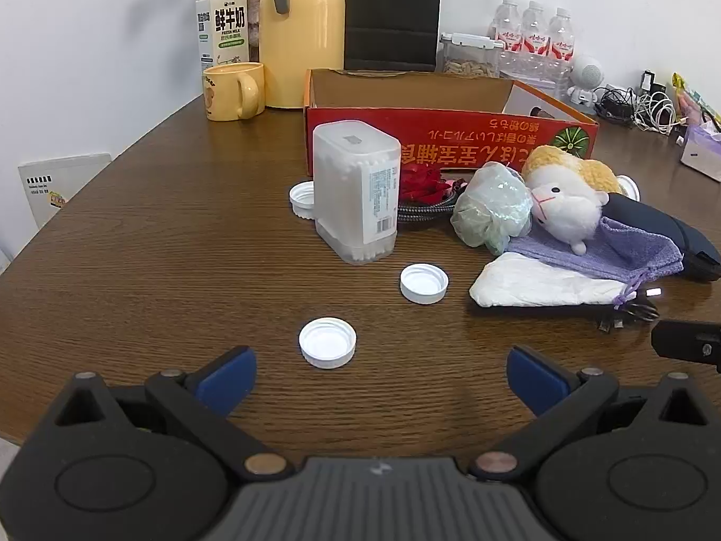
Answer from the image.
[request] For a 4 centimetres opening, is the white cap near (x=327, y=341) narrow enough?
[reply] yes
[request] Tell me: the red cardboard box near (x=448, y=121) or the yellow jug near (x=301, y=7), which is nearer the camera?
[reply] the red cardboard box
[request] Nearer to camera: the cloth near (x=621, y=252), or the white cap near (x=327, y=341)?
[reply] the white cap
